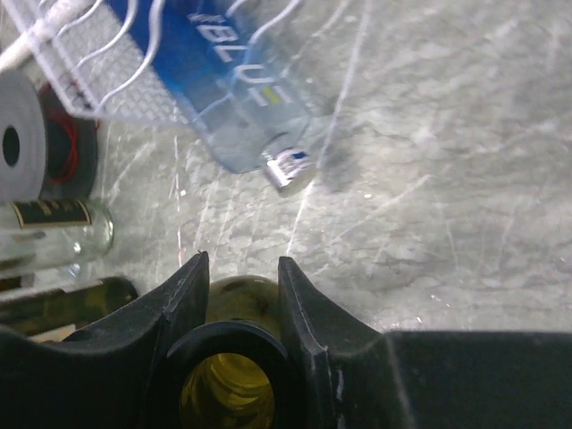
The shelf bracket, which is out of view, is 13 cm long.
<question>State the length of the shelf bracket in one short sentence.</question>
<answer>The shelf bracket is 13 cm long.</answer>
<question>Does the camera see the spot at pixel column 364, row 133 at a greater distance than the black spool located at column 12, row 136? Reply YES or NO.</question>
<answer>NO</answer>
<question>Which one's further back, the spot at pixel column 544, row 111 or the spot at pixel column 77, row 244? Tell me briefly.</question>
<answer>The spot at pixel column 77, row 244 sits farther back.</answer>
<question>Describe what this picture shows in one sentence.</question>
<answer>A black gripper is over a scuffed grey surface with a greenish glass object between its fingers, near a clear and blue bottle, a white wire rack, a spool and other glass bottles.</answer>
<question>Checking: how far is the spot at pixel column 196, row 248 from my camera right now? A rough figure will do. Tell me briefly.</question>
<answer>About 0.40 m from the camera.</answer>
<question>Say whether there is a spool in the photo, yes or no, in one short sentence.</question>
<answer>Yes, there is a spool in the photo.</answer>
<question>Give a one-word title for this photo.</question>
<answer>Bottles</answer>
